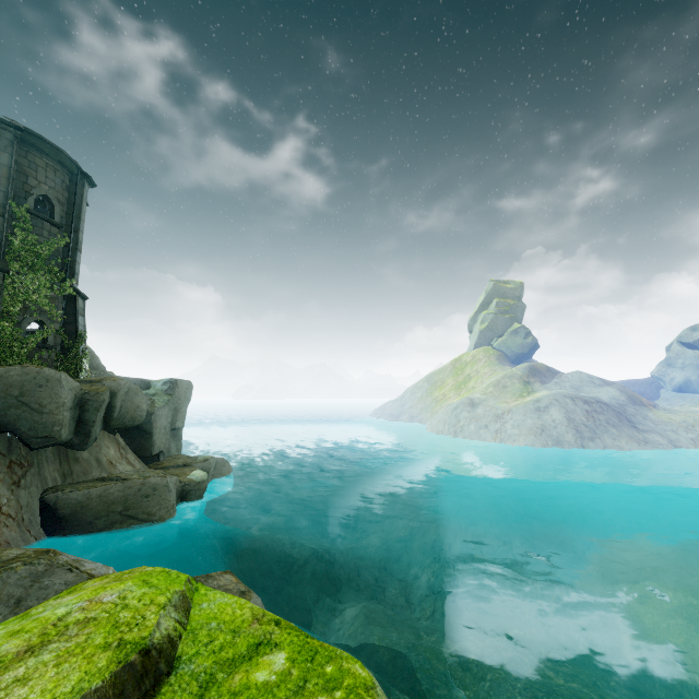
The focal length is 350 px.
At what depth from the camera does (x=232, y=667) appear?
2.13 meters

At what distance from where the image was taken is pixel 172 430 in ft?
66.2

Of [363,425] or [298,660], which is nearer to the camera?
[298,660]

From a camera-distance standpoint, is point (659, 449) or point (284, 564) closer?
point (284, 564)

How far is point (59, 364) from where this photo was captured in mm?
14641

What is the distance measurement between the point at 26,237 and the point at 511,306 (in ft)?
213

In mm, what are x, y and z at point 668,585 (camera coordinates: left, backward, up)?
(-16367, -17906, -12115)

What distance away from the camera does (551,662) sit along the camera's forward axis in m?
15.4

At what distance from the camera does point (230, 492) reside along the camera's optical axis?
4356 centimetres

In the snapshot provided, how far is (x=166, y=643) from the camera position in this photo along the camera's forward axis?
86.9 inches

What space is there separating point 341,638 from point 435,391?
145ft

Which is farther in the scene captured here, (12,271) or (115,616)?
(12,271)

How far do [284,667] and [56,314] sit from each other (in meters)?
17.1

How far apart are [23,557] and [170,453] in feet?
51.1

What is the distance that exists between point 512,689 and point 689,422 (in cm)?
3146

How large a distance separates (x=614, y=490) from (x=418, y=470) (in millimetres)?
15971

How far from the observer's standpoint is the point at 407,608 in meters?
20.9

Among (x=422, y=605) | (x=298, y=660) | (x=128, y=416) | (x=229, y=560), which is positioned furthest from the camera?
(x=422, y=605)

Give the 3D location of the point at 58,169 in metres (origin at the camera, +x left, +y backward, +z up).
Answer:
(12.70, -15.25, 7.84)

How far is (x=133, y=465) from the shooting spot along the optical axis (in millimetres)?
15391

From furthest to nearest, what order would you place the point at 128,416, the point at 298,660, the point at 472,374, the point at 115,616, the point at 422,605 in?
the point at 472,374, the point at 422,605, the point at 128,416, the point at 115,616, the point at 298,660

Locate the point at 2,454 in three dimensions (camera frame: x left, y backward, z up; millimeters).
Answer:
(10984, -11070, -3338)

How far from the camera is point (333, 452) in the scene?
176 feet
